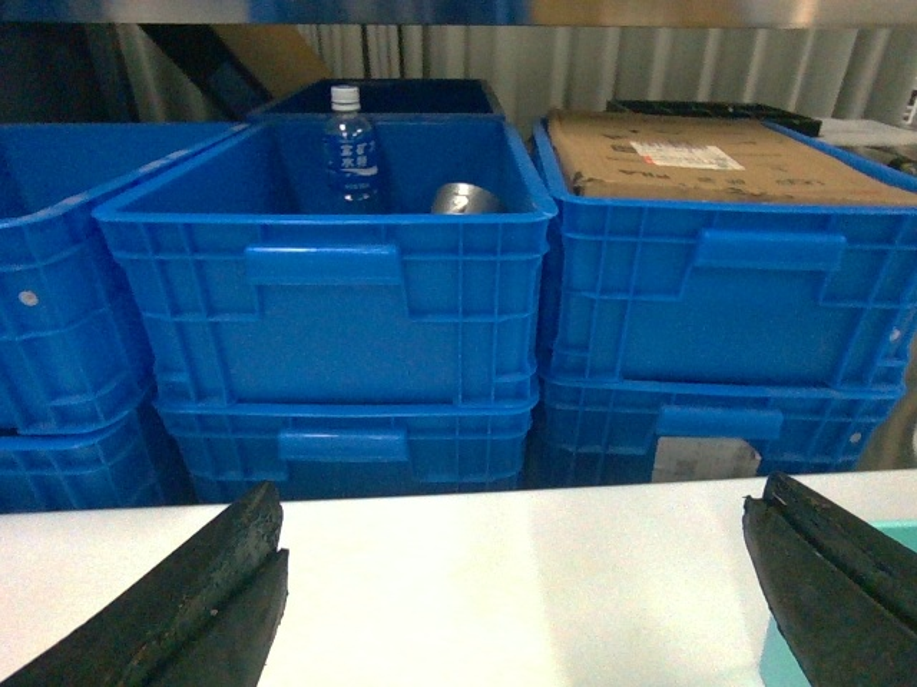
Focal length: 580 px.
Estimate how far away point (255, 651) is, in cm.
9.2
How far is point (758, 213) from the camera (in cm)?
41.3
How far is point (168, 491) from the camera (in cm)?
50.5
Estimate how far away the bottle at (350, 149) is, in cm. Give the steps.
Real size ≈ 6.0 cm
Endpoints: (324, 151), (377, 148)
Size in the image = √((377 − 324)² + (151 − 148)²) = 53 px
Distance from the camera = focal length × real size / size in the image = 580 × 6.0 / 53 = 65.7 cm
